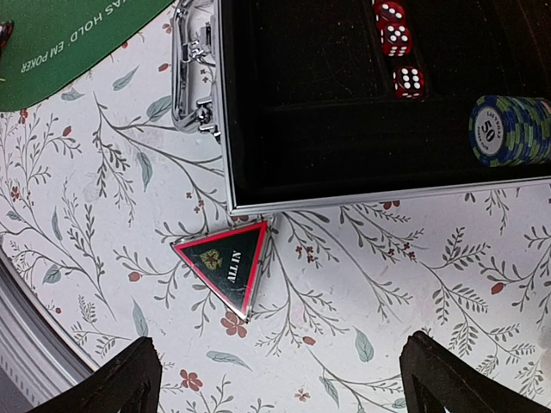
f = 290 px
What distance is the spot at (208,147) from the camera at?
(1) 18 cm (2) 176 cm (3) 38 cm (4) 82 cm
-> 1
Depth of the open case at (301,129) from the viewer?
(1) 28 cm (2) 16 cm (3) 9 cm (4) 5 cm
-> 2
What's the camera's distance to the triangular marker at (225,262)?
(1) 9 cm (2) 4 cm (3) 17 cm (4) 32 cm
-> 3
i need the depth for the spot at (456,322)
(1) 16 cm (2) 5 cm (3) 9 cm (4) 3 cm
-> 1
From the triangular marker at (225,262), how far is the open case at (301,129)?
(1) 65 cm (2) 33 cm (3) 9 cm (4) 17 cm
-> 3
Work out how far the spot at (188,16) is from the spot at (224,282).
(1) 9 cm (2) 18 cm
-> 2
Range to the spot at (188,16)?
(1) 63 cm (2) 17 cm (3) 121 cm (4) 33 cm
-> 2
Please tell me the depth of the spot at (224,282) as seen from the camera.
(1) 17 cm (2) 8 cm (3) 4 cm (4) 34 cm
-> 1
